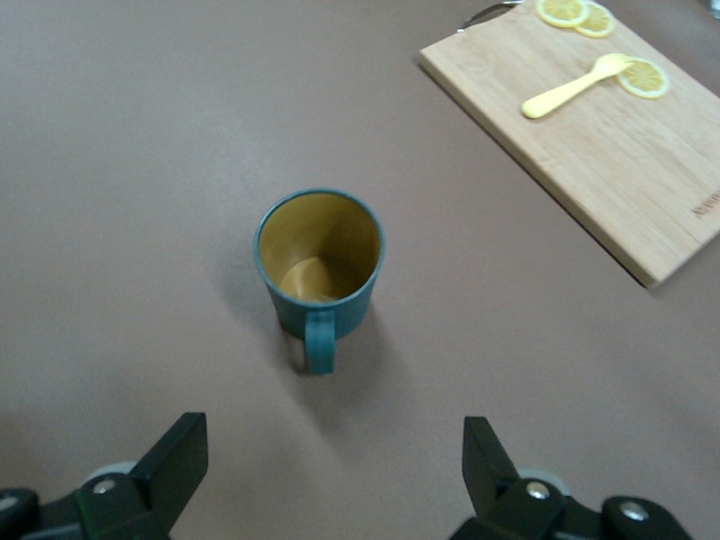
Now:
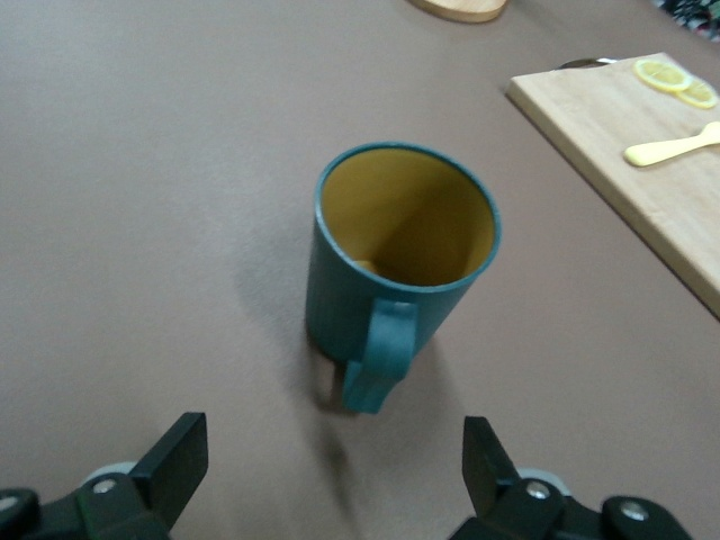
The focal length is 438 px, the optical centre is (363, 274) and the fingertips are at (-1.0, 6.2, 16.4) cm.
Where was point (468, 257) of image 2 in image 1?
[373, 257]
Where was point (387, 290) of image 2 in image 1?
[311, 308]
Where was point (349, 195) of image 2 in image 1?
[284, 226]
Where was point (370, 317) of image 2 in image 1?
[305, 325]
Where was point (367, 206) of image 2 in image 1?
[300, 228]
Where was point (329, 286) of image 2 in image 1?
[278, 303]
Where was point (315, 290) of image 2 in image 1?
[273, 301]
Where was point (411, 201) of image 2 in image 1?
[330, 220]
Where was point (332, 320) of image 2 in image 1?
[290, 318]
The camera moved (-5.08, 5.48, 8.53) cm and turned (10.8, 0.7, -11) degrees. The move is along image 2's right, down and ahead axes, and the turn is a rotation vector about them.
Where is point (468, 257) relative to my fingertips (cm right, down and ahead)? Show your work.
In image 1: (373, 257)
Lens distortion: small
With the camera's turn undone = (373, 257) rotated by (-10.8, -0.7, 11) degrees = (363, 341)
Disparity in x = 363 - 468 = -105 px
Pixels from centre = 363 - 363 = 0 px
Depth = (focal length × move right - pixels from centre × move ahead) / disparity = (438 × (-5.08) - 0 × 8.53) / (-105) = (-2225.04 - 0) / (-105) = -2225.04 / (-105) = 21.2 cm
Right of the camera = (x - centre x) × depth / focal length = (468 - 363) × 21.2 / 438 = 5.1 cm
Down from the camera = (y - centre y) × depth / focal length = (257 - 274) × 21.2 / 438 = -0.8 cm
Offset = (right, down, depth) - fingertips = (5.1, -0.8, 21.2) - (-1.0, 6.2, 16.4) = (6.1, -7.0, 4.8) cm
Between the fingers? no
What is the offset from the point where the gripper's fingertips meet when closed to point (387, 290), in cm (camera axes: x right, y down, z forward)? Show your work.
In image 1: (311, 308)
Lens distortion: small
With the camera's turn undone = (311, 308) rotated by (-10.8, -0.7, 11) degrees = (290, 381)
Disparity in x = 290 - 387 = -97 px
Pixels from centre = 290 - 363 = -73 px
Depth = (focal length × move right - pixels from centre × move ahead) / disparity = (438 × (-5.08) - (-73) × 8.53) / (-97) = (-2225.04 - (-622.69)) / (-97) = -1602.35 / (-97) = 16.5 cm
Right of the camera = (x - centre x) × depth / focal length = (387 - 363) × 16.5 / 438 = 0.9 cm
Down from the camera = (y - centre y) × depth / focal length = (290 - 274) × 16.5 / 438 = 0.6 cm
Offset = (right, down, depth) - fingertips = (0.9, 0.6, 16.5) - (-1.0, 6.2, 16.4) = (1.9, -5.6, 0.1) cm
Between the fingers? no
